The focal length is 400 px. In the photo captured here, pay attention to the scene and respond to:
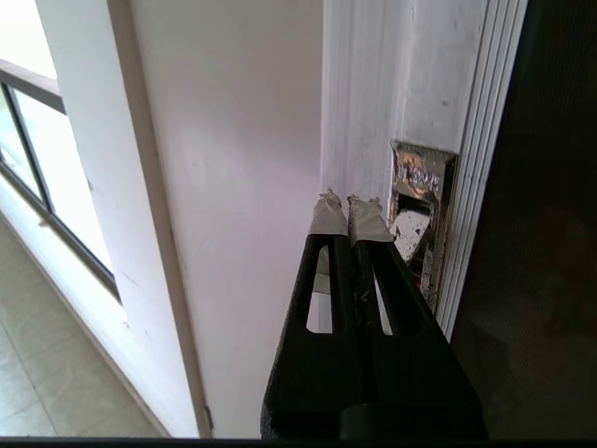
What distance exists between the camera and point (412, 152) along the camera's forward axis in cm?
18.7

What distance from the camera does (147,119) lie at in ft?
2.951

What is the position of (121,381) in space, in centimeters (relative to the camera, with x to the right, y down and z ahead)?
(-79.6, 70.7, 181.9)

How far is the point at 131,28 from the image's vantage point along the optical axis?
0.824 metres

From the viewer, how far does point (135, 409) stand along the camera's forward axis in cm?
171.0

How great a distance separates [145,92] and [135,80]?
31 millimetres

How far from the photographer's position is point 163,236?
101.5 cm

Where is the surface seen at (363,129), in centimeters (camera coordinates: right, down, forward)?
(3.4, -4.9, 20.6)

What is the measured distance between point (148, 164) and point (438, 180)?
0.872m

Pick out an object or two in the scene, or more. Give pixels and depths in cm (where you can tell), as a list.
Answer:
- door (596, 249)
- latch (416, 212): 19.3 cm

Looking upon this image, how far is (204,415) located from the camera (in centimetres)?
127.6

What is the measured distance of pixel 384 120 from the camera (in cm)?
19.6

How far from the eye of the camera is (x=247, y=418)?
1.042 metres
